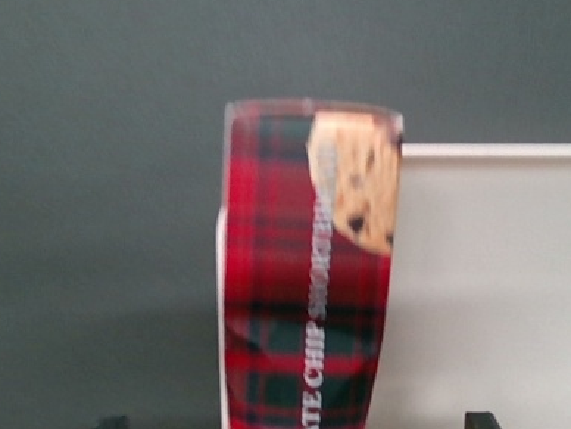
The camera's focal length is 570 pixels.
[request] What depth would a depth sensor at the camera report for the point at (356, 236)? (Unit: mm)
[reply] 117mm
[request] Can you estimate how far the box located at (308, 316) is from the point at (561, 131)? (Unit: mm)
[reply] 122mm
